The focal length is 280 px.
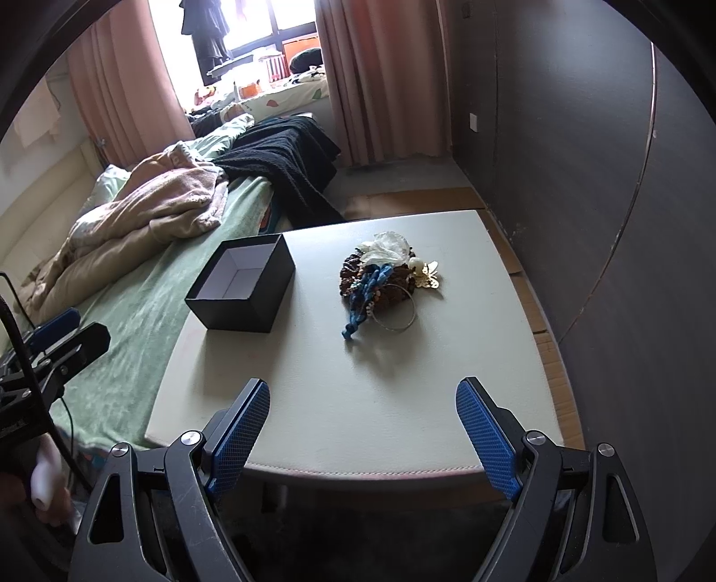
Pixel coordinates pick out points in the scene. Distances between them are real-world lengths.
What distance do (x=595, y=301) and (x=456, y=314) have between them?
0.486m

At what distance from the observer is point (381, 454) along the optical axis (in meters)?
0.200

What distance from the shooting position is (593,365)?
47.7 centimetres

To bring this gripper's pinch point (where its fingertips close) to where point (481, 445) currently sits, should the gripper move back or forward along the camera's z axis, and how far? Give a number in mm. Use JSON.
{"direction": "back", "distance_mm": 46}

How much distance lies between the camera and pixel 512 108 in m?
0.643

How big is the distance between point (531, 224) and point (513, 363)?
740mm

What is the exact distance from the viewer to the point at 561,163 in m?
0.501

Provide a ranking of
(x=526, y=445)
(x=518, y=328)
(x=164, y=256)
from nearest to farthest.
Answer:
1. (x=526, y=445)
2. (x=518, y=328)
3. (x=164, y=256)

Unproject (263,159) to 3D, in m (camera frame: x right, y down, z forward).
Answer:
(-0.290, -0.439, 0.695)

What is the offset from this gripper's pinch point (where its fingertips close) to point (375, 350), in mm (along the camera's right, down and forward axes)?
(12, 5, 138)

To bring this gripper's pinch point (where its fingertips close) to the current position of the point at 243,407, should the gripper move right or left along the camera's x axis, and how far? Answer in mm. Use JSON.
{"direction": "left", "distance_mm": 44}

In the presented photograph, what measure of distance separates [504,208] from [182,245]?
108.8 cm

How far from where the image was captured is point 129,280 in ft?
1.509

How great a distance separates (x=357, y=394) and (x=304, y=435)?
6.1 centimetres

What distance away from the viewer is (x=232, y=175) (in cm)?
66.6

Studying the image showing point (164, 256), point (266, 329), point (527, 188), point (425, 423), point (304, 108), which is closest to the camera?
point (425, 423)

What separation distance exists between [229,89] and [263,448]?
8.284ft

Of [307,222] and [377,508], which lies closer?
[377,508]

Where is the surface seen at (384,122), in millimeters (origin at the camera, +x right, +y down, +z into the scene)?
(127, -1066, 1329)

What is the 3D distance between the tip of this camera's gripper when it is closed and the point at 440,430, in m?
0.117

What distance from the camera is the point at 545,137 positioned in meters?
0.530

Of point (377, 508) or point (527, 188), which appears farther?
point (527, 188)

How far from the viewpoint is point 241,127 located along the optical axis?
1105 millimetres

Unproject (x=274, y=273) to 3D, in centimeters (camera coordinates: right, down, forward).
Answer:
(-10.4, -4.1, 31.3)

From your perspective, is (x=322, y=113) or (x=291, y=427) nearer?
(x=291, y=427)

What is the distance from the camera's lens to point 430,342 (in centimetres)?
26.1

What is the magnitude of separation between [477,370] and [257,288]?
0.233 meters
